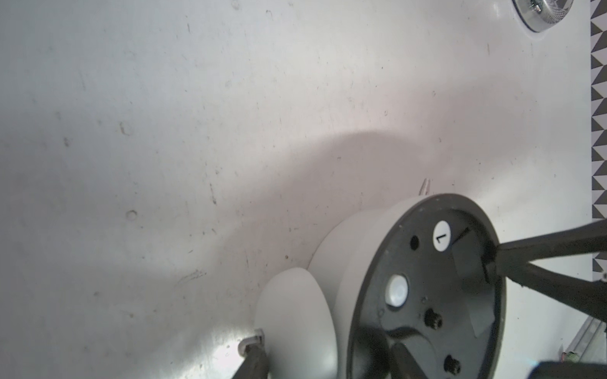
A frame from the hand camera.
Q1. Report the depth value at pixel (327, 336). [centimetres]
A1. about 8.8 cm

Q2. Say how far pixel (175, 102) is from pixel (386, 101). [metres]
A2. about 0.125 m

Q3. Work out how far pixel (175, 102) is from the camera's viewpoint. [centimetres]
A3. about 10.7 cm

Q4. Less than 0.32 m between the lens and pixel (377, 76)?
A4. yes

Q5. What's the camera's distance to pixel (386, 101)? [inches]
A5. about 6.7 in

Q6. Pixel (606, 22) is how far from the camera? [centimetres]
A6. about 40.2 cm

